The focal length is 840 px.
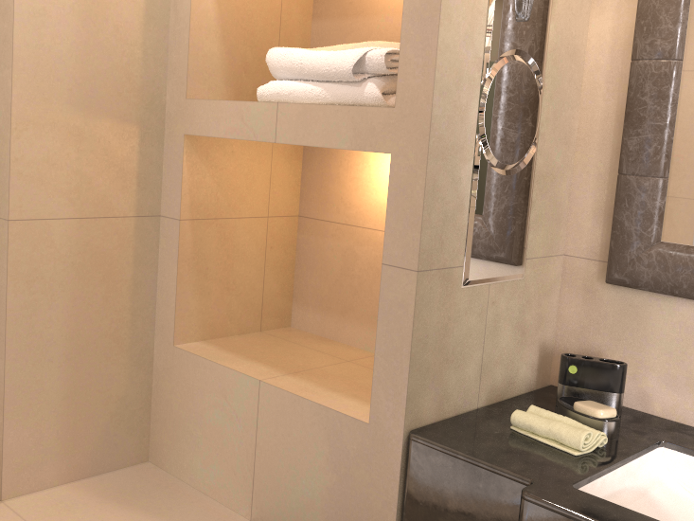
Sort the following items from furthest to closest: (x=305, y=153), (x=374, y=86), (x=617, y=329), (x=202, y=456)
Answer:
(x=305, y=153), (x=202, y=456), (x=617, y=329), (x=374, y=86)

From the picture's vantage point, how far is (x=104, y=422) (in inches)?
75.6

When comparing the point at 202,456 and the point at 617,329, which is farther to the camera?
the point at 202,456

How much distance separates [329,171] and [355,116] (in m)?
0.57

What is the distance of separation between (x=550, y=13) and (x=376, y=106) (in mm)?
391

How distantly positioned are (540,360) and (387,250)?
51 cm

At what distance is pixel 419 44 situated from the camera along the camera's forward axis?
1.40 meters

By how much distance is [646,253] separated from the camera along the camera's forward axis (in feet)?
5.38

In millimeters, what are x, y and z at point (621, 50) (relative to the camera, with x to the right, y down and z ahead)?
(544, -417, 1684)

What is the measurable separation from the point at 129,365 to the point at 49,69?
695 millimetres

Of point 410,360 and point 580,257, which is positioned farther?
point 580,257

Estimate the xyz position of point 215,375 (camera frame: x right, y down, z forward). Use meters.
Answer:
(-0.29, 0.25, 1.83)

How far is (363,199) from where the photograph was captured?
2.01m

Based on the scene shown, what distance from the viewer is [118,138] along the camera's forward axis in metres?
1.82

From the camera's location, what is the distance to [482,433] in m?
1.50

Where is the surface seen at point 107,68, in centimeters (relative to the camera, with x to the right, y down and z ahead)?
(-52, -41, 178)

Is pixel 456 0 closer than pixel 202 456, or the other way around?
pixel 456 0

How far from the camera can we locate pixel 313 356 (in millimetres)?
1943

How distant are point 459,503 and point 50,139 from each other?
107 centimetres

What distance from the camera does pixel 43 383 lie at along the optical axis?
5.87ft

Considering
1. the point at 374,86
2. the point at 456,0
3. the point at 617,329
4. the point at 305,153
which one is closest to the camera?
the point at 456,0

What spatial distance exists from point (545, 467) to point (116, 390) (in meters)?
1.02

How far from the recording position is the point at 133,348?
194 centimetres
